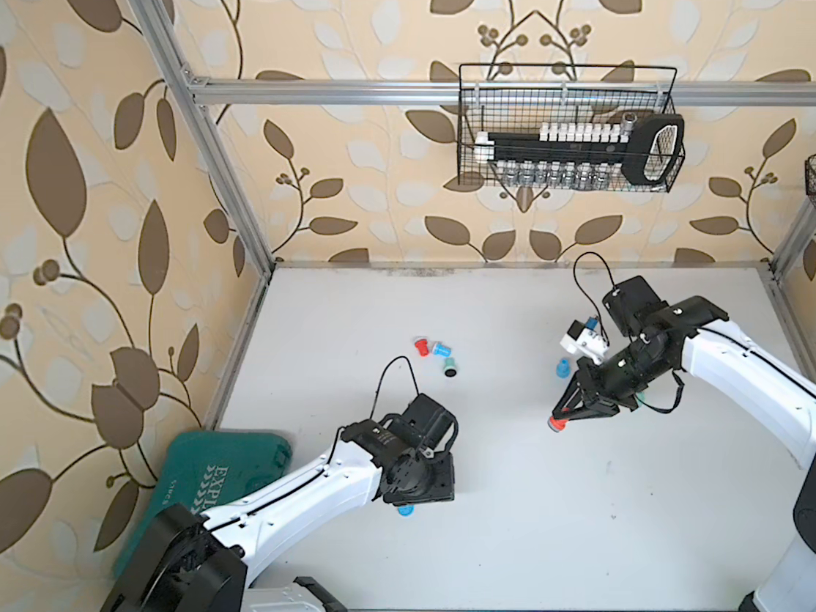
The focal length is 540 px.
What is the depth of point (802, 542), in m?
0.520
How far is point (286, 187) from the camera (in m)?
1.104
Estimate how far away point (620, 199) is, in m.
1.128
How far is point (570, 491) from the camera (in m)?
0.913
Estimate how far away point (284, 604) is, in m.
0.583
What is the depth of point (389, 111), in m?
0.978
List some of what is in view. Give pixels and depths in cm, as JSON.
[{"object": "socket rail tool black", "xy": [650, 146], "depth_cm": 84.5}]
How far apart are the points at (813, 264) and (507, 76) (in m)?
0.764
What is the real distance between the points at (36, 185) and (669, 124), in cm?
84.4
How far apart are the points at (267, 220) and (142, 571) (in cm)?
87.1
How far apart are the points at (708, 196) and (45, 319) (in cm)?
112.9
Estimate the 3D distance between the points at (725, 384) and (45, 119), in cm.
86.2
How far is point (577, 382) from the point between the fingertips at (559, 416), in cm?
6.9
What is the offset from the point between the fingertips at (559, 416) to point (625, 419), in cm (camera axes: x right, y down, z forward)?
9.2, -0.1, -2.9
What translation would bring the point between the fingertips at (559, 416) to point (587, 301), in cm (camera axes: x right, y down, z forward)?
4.5, -17.2, 1.4
